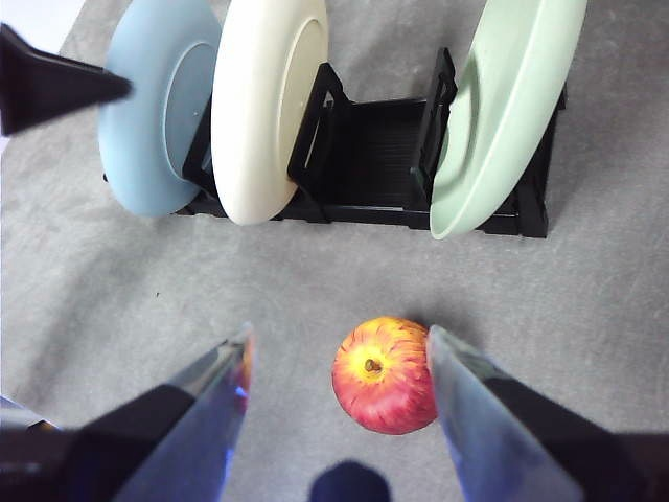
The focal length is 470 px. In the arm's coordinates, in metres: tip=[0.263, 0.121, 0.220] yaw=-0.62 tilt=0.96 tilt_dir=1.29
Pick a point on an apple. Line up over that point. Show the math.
Apple: at (382, 384)
Where the gripper would land: (478, 438)
Gap right in the picture ≈ -0.041 m
Gap up in the picture ≈ 0.023 m
Picture right, in the arm's axes = (cos(yaw), sin(yaw)) = (cos(-0.62), sin(-0.62)) = (0.814, -0.581)
Picture up, in the arm's axes = (-sin(yaw), cos(yaw)) = (0.581, 0.814)
Move = gap right · picture right + gap up · picture up = -0.041 · (0.814, -0.581) + 0.023 · (0.581, 0.814) = (-0.020, 0.043) m
Goal = tip + move = (0.263, 0.121) + (-0.020, 0.043) = (0.243, 0.164) m
Length of the move = √((-0.020)² + 0.043²) = 0.047 m
Lined up before moving (within 0.02 m)? 0.047 ≥ 0.02, so no
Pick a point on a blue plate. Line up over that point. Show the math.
Blue plate: at (163, 47)
Where the gripper would land: (478, 438)
Gap right in the picture ≈ -0.164 m
Gap up in the picture ≈ 0.256 m
Picture right, in the arm's axes = (cos(yaw), sin(yaw)) = (cos(-0.62), sin(-0.62)) = (0.814, -0.581)
Picture up, in the arm's axes = (-sin(yaw), cos(yaw)) = (0.581, 0.814)
Move = gap right · picture right + gap up · picture up = -0.164 · (0.814, -0.581) + 0.256 · (0.581, 0.814) = (0.015, 0.304) m
Goal = tip + move = (0.263, 0.121) + (0.015, 0.304) = (0.278, 0.425) m
Length of the move = √(0.015² + 0.304²) = 0.304 m
Lined up before moving (within 0.02 m)? 0.304 ≥ 0.02, so no
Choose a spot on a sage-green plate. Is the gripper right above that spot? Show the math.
Sage-green plate: at (524, 46)
Where the gripper would land: (478, 438)
Gap right in the picture ≈ 0.066 m
Gap up in the picture ≈ 0.122 m
Picture right, in the arm's axes = (cos(yaw), sin(yaw)) = (cos(-0.62), sin(-0.62)) = (0.814, -0.581)
Picture up, in the arm's axes = (-sin(yaw), cos(yaw)) = (0.581, 0.814)
Move = gap right · picture right + gap up · picture up = 0.066 · (0.814, -0.581) + 0.122 · (0.581, 0.814) = (0.125, 0.061) m
Goal = tip + move = (0.263, 0.121) + (0.125, 0.061) = (0.388, 0.182) m
Length of the move = √(0.125² + 0.061²) = 0.139 m
Lined up (within 0.02 m)? 0.139 ≥ 0.02, so no
